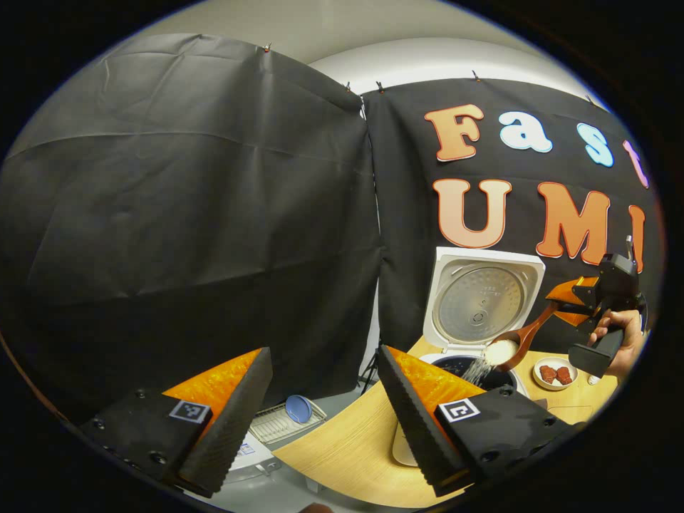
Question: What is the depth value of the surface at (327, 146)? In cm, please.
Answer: The surface at (327, 146) sits about 79.3 cm away.

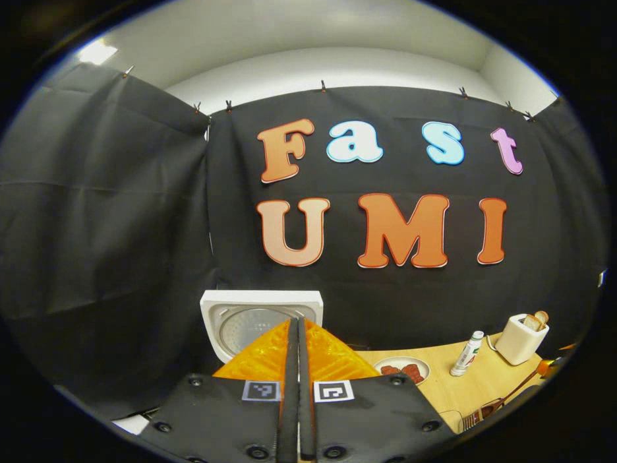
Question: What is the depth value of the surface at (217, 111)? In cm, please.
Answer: The surface at (217, 111) sits about 103.7 cm away.

